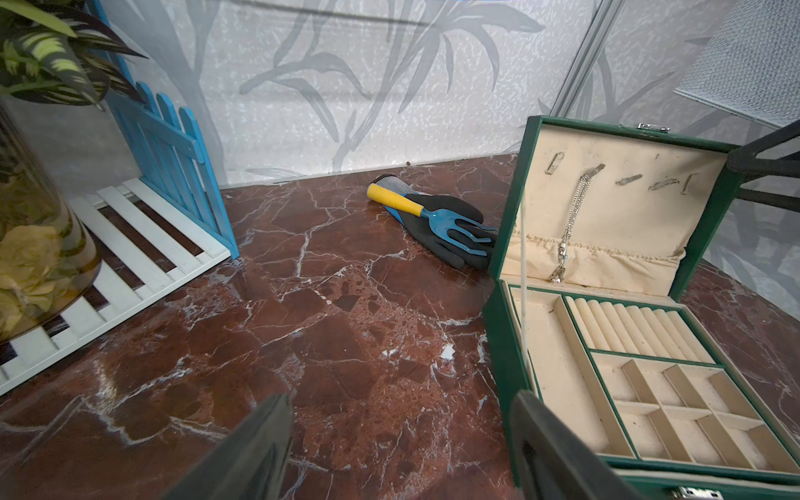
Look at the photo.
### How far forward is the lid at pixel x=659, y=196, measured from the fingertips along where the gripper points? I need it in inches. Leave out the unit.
9.2

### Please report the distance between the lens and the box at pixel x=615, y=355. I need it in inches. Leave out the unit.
10.8

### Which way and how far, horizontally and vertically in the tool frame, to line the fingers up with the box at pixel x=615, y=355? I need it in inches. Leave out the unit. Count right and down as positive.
[+8.3, +4.8]

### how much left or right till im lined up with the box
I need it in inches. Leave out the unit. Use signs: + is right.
+8.3

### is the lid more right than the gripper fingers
Yes

